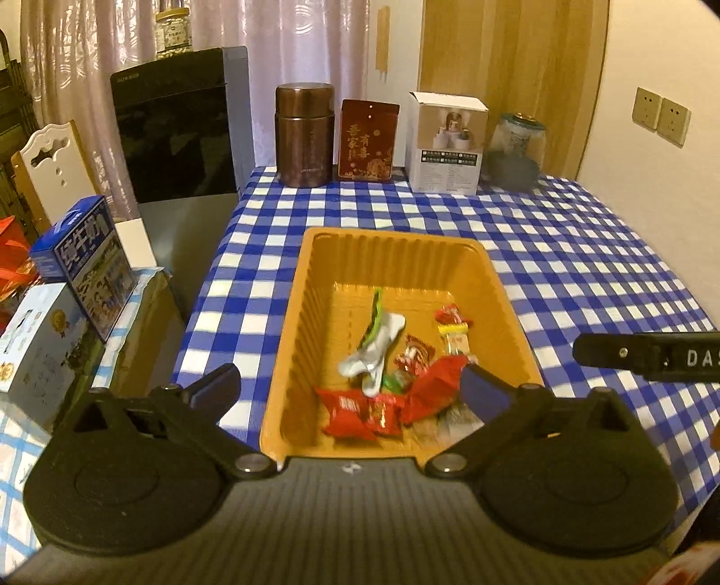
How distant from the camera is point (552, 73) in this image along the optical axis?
581 millimetres

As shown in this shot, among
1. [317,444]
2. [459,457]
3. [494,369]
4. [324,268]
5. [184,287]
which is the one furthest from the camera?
[184,287]

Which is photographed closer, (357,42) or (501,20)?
(501,20)

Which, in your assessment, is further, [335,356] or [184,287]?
[184,287]

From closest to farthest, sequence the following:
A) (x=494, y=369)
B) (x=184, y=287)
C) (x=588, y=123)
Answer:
(x=494, y=369), (x=588, y=123), (x=184, y=287)

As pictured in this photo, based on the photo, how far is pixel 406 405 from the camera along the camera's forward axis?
0.271m

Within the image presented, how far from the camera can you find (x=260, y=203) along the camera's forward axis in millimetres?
570

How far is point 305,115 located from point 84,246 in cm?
55.3

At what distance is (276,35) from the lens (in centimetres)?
115.1

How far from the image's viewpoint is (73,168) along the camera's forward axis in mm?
907

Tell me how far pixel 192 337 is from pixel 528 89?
838 millimetres

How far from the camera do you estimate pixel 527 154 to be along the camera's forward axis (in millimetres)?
604

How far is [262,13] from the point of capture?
106.4 centimetres

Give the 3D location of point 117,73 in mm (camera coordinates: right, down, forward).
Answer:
(-567, -514, 547)

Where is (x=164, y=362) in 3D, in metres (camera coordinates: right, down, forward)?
(-0.552, 0.233, 0.870)

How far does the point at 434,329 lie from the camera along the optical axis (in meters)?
0.366

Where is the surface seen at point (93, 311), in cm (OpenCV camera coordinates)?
(-58.4, 6.2, 60.0)

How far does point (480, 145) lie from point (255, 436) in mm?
599

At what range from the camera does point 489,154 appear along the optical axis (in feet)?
2.206

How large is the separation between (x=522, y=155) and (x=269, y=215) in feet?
1.742

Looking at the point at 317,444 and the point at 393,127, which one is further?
the point at 393,127

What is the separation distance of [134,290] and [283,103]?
2.085 feet

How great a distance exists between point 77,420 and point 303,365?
8.46 inches
